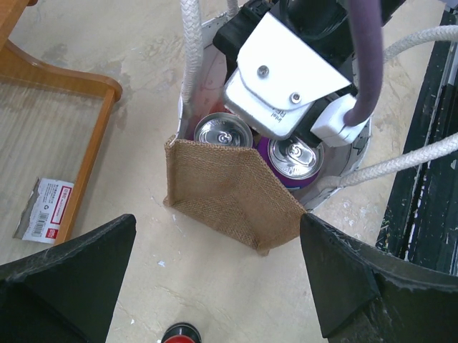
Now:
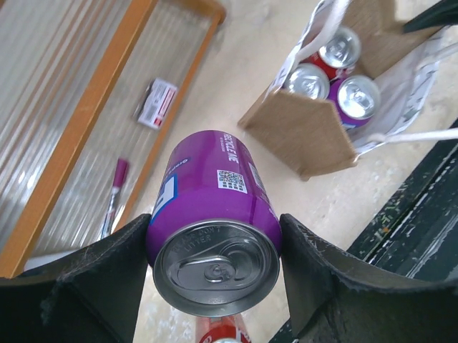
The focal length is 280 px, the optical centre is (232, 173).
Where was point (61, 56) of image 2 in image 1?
out of view
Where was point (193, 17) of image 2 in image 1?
[86, 100]
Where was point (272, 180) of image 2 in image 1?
[226, 263]
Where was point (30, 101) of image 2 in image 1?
out of view
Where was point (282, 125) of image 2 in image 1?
[211, 194]
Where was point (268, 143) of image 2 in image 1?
[206, 220]
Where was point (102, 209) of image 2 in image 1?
out of view
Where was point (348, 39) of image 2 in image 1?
hidden
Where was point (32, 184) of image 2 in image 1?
out of view
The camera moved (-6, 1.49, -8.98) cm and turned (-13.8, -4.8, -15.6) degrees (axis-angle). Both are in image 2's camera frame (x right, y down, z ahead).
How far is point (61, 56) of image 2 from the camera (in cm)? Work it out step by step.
In image 1: out of view, so can't triangulate
Depth by eye ≈ 40.7 cm
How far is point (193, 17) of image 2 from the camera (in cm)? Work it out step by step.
In image 1: (86, 100)
Lens distortion: small
Without the rotation = (86, 100) rotated by (13.8, 4.8, 15.6) degrees = (136, -11)
Disparity in x = 136 − 193 = -57 px
Pixels from centre = 136 − 232 = -96 px
Depth = (focal length × move right − pixels from centre × move ahead) / disparity = (280 × (-6) − (-96) × (-8.98)) / (-57) = (-1680 − 862.08) / (-57) = -2542.08 / (-57) = 44.6 cm
